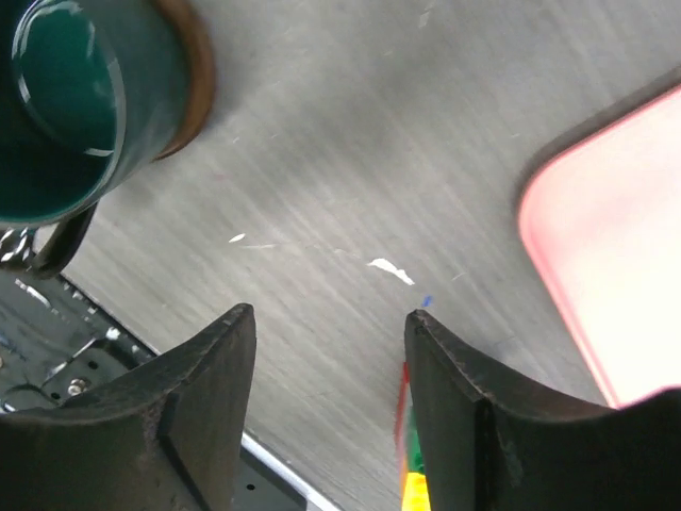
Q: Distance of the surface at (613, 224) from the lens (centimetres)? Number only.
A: 24.6
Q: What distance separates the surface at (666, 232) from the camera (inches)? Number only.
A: 9.8
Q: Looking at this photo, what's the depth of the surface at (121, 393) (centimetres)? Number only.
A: 7.8
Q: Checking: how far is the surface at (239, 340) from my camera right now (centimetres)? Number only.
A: 12.1
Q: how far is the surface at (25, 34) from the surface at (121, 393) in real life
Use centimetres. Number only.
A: 19.4
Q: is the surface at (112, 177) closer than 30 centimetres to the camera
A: Yes
